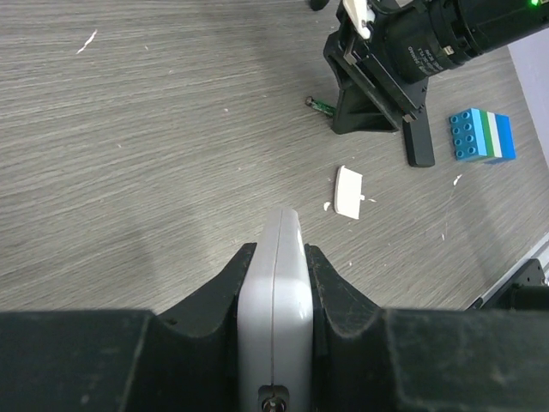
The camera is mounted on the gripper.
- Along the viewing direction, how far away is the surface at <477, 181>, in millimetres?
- about 513mm
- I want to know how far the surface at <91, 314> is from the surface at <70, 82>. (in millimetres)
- about 279mm
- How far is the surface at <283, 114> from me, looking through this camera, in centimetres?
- about 35.5cm
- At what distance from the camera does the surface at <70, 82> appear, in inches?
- about 10.4in
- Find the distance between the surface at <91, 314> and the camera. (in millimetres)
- about 35mm
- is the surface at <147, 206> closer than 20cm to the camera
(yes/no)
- no
